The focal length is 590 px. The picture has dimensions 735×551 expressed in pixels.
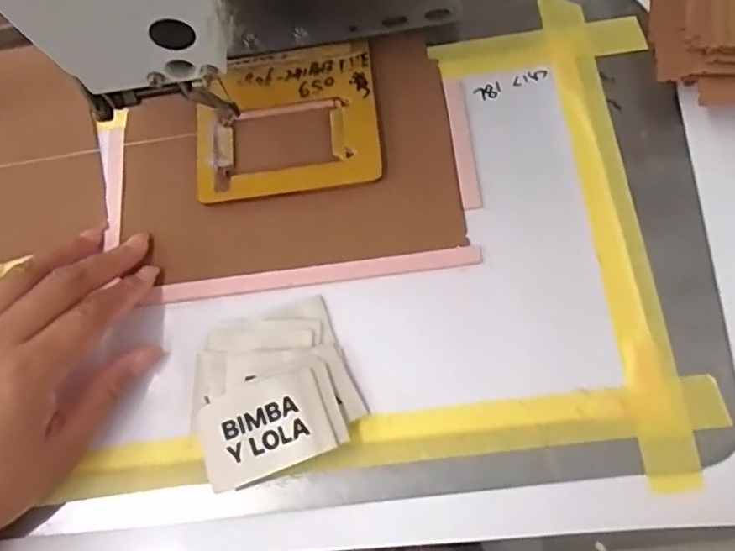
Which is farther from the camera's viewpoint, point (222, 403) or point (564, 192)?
point (564, 192)

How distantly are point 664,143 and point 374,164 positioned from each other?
0.158 metres

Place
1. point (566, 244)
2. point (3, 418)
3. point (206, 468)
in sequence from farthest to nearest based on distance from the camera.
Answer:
point (566, 244)
point (206, 468)
point (3, 418)

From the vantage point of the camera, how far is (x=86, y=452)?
0.291m

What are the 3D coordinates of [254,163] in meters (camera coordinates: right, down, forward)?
(-0.066, -0.065, 0.343)

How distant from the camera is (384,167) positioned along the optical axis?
12.95 inches

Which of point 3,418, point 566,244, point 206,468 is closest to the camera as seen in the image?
point 3,418

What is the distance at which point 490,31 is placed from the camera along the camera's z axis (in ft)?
1.169

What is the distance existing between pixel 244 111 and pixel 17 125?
21.0cm

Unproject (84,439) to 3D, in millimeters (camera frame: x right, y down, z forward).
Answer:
(-138, 80, 288)

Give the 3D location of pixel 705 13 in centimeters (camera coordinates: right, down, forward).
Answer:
(17.2, -13.3, 30.0)

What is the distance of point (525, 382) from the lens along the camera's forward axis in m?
0.287

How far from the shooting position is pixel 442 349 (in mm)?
296

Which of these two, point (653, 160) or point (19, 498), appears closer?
point (19, 498)

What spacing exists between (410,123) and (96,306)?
0.194 m

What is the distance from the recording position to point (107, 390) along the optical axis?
0.950ft

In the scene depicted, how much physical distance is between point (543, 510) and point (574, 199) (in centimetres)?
15.9

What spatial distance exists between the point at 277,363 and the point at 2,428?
12.1 cm

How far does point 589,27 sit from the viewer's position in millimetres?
348

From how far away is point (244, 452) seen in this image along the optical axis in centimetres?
27.4

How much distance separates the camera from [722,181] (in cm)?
30.8

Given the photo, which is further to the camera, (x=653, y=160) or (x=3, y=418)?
(x=653, y=160)

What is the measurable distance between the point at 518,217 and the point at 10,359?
0.252 metres
